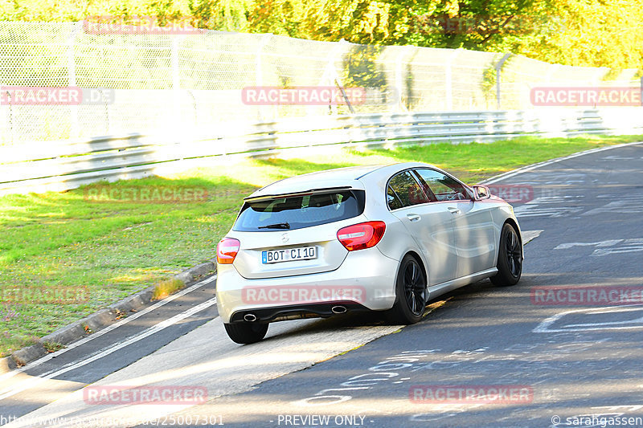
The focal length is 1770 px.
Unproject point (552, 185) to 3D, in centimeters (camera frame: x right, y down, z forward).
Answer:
(493, -62, 3778)

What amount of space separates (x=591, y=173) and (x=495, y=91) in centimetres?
2511

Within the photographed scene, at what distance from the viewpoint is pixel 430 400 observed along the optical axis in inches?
445

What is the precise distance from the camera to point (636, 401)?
10297 millimetres

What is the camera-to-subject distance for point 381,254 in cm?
1510

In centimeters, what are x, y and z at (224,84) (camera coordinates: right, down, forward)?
(-258, -345, 4716)

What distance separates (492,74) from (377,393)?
55131 mm

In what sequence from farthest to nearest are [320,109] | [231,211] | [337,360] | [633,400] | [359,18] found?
[359,18] → [320,109] → [231,211] → [337,360] → [633,400]

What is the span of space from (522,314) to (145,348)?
3.78 m

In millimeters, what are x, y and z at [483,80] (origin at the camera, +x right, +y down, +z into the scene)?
(6021, -4960, 65812)

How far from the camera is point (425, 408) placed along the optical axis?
1100 centimetres

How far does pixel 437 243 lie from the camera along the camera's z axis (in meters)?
16.6

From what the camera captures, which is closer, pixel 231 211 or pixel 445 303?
pixel 445 303

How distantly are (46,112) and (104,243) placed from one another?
11600mm

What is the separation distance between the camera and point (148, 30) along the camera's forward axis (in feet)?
228

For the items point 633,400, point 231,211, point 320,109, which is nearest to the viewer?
point 633,400

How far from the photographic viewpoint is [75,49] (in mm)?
39156

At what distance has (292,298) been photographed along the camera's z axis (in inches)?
599

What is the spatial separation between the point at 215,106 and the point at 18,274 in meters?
23.7

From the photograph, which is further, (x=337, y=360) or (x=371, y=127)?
(x=371, y=127)

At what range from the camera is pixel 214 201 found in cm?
3650

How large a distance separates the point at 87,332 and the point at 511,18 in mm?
62461

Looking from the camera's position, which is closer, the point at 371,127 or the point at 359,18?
the point at 371,127
